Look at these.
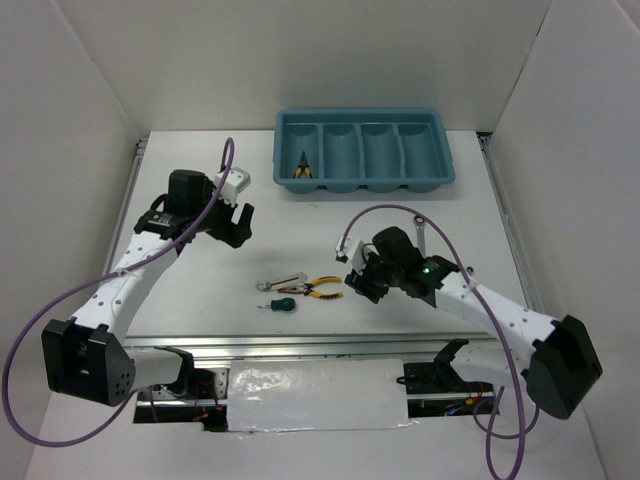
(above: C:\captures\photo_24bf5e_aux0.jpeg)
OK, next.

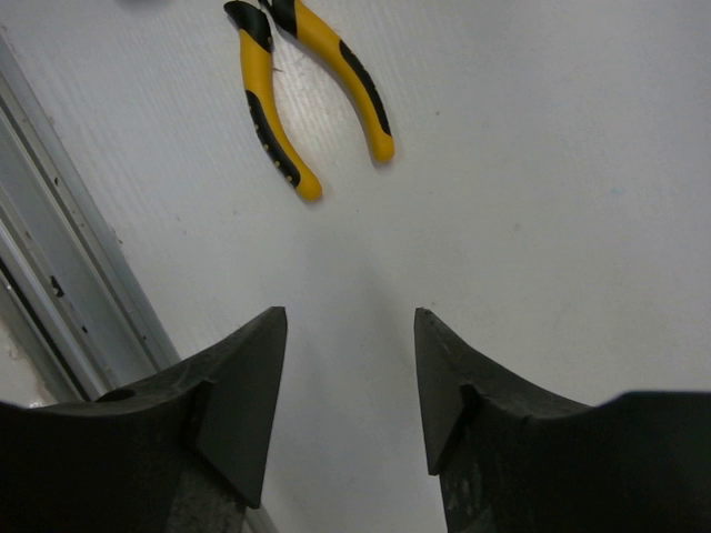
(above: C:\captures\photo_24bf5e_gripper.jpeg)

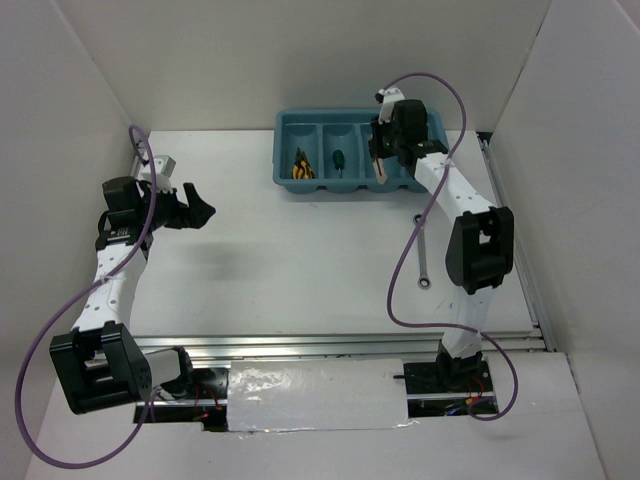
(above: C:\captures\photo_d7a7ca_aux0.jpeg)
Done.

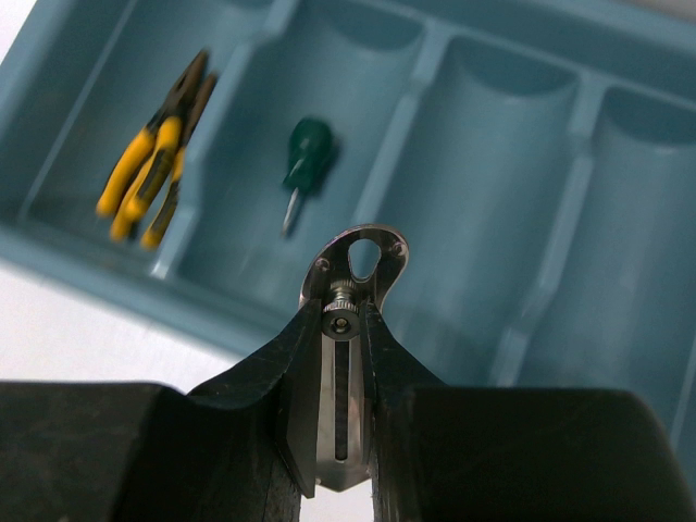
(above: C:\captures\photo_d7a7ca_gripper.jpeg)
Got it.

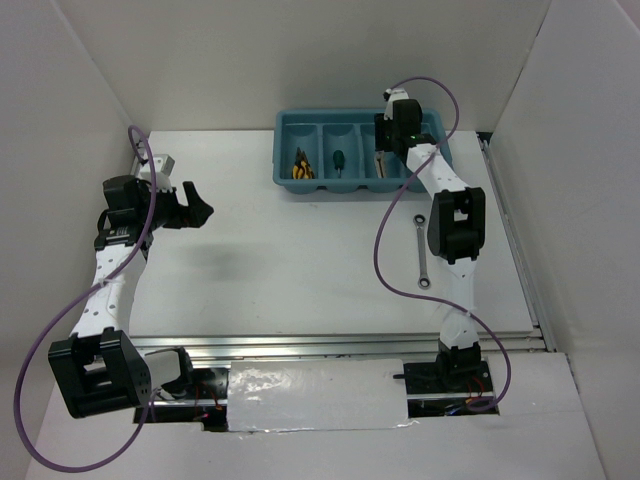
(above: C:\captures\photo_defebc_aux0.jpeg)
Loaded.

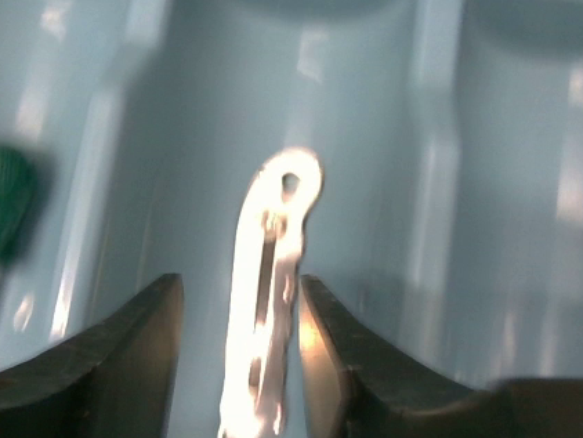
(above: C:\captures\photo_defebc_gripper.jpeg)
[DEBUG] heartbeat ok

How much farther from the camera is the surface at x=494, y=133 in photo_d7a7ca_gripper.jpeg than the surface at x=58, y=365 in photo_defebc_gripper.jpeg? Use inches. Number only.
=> 10.4
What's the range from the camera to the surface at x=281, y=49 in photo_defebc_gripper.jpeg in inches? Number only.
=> 10.2
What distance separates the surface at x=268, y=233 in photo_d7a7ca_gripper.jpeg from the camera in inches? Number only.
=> 13.2
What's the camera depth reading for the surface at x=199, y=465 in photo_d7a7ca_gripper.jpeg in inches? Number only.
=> 1.6
